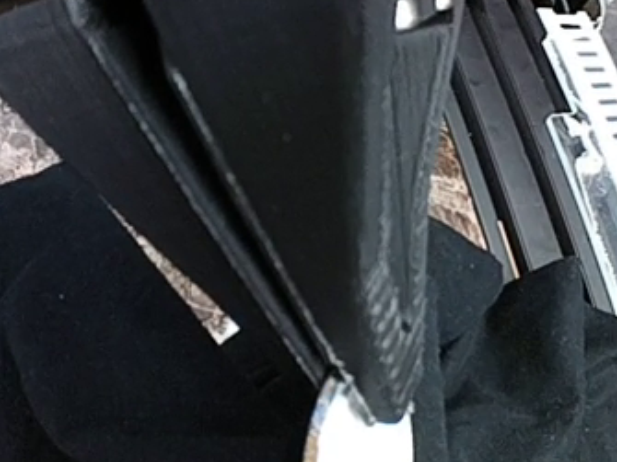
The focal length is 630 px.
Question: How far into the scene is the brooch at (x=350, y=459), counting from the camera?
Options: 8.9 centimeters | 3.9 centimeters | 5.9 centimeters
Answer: 8.9 centimeters

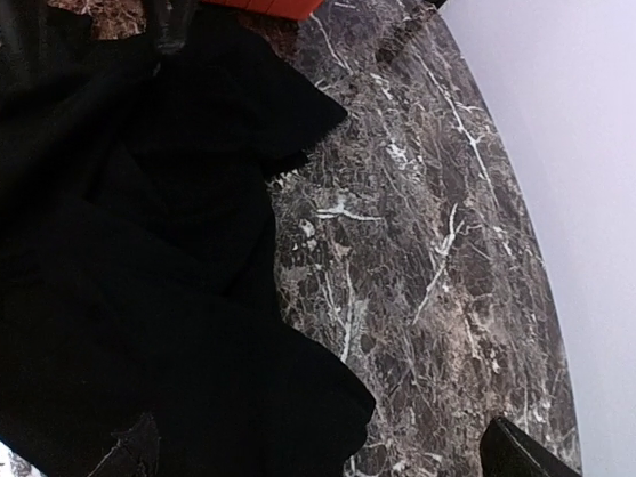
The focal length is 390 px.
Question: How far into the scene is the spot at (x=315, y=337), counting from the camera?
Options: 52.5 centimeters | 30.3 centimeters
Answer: 30.3 centimeters

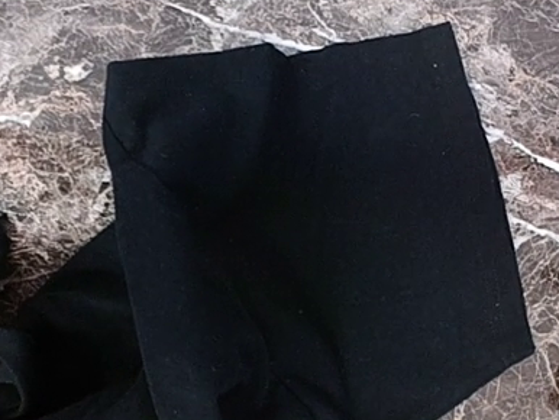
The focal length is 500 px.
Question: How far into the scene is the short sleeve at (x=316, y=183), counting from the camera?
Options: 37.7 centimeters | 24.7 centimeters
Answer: 24.7 centimeters

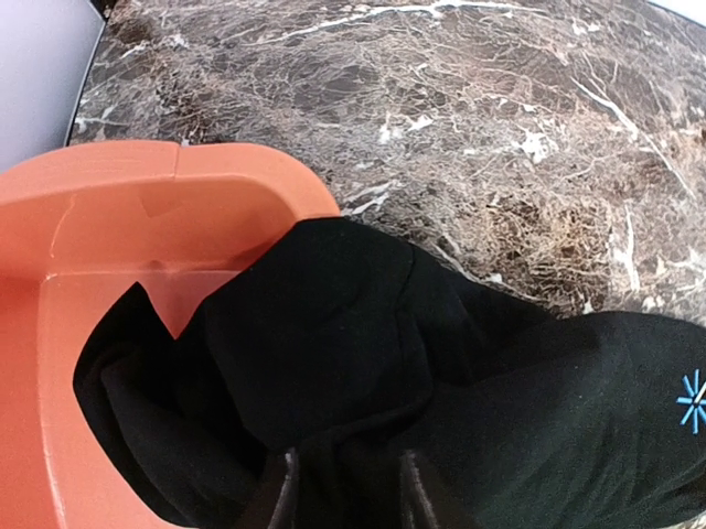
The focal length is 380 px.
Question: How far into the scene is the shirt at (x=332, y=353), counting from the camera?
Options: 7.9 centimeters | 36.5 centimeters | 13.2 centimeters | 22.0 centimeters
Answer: 13.2 centimeters

